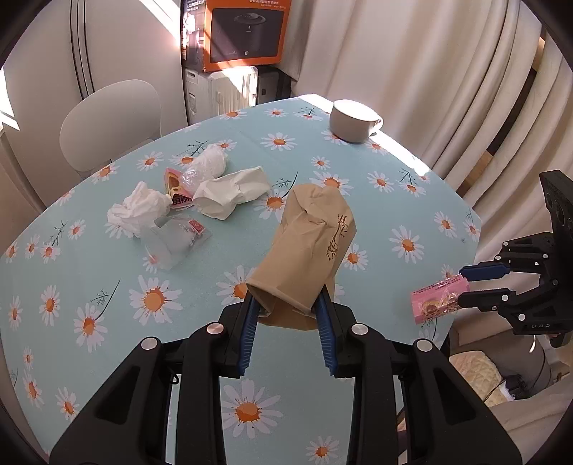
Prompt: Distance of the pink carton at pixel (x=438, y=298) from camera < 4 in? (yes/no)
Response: No.

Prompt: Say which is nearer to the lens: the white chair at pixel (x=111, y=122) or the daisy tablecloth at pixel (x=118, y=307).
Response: The daisy tablecloth.

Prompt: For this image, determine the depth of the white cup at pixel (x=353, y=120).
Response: 14.8 in.

